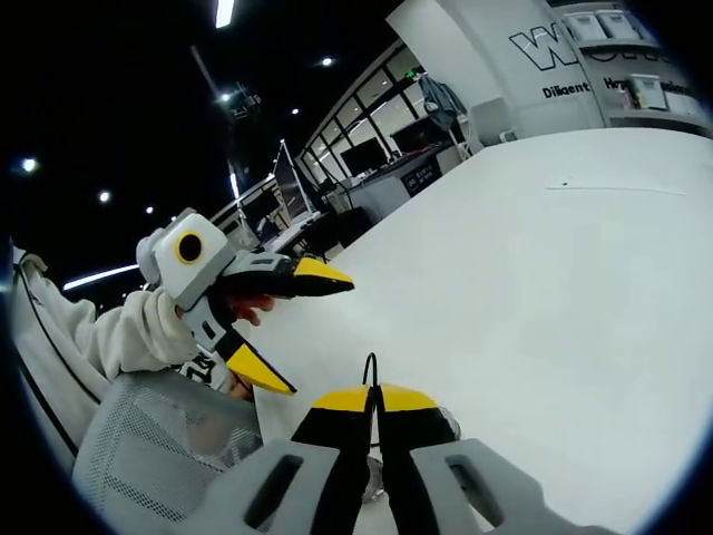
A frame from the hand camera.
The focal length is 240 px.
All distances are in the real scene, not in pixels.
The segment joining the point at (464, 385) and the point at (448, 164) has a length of 94 inches.
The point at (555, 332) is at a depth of 6 inches.
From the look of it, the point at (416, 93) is 107 inches from the camera.
